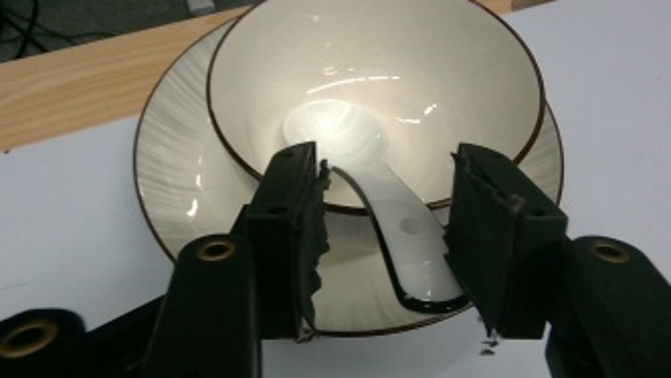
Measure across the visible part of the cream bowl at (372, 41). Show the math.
Actual size ≈ 11.2 cm
Opposite edges: (215, 57), (542, 114)
Size in the image = √((542 - 215)² + (114 - 57)²) = 332 px
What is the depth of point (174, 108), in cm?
19.8
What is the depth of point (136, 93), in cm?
26.6
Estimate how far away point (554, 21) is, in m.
0.283
